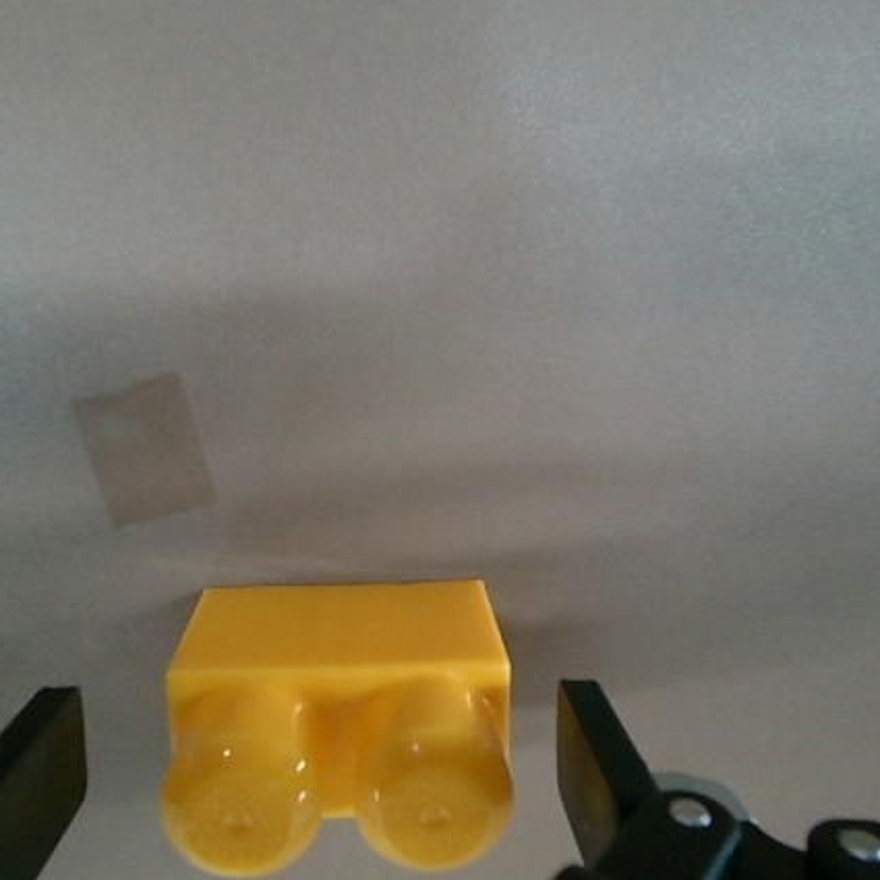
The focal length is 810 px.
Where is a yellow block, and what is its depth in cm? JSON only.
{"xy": [353, 698], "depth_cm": 14.5}
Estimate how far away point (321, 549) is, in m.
0.18
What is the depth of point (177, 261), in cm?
16.6
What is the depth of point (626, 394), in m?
0.17
